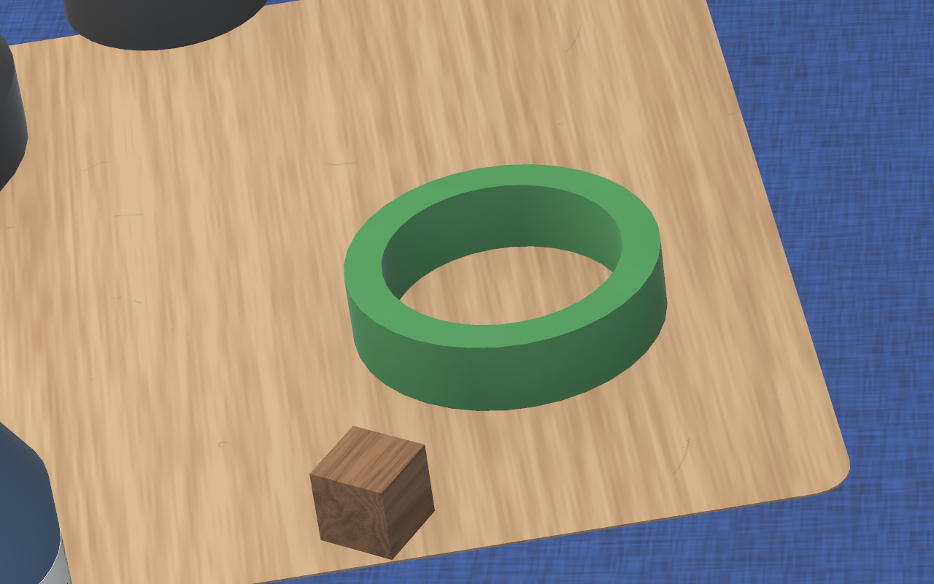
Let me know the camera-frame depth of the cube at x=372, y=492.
The camera is 1.24 meters from the cube at x=372, y=492.
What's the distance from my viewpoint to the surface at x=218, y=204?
1.41 meters.
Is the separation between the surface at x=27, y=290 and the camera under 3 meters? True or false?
True
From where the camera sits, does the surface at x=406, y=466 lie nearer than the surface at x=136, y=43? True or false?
True
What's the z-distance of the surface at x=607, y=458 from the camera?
1.28 meters from the camera.
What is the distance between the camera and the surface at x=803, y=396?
Somewhere near 1.29 meters.
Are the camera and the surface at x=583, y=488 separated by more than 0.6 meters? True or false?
True
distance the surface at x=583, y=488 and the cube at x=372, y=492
About 0.07 meters apart.
